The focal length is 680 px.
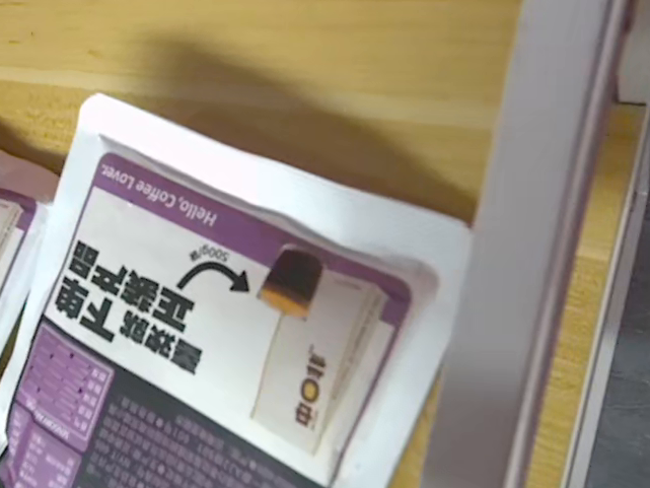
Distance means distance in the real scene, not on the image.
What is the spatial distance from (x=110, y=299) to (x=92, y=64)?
6.9cm

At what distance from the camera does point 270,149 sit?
15.8cm

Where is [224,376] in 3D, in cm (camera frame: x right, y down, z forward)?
(-2.2, 2.6, 14.4)

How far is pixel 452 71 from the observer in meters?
0.144

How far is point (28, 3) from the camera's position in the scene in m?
0.200

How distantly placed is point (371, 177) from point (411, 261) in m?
0.020

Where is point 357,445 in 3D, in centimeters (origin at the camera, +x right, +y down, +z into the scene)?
(0.5, 3.6, 13.5)

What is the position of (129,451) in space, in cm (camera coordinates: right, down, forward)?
(-4.5, 4.4, 14.8)

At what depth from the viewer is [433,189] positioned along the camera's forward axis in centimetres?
14.2

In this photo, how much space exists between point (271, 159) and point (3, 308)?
0.260ft

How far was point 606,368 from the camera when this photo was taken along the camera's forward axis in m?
0.422

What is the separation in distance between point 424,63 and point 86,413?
0.340 ft

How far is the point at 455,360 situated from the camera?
0.362ft

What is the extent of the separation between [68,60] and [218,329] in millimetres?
95

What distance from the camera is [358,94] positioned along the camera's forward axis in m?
0.151

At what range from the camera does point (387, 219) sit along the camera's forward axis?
0.463 ft

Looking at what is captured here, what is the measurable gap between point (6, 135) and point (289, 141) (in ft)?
0.319

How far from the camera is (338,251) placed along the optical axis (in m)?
0.142
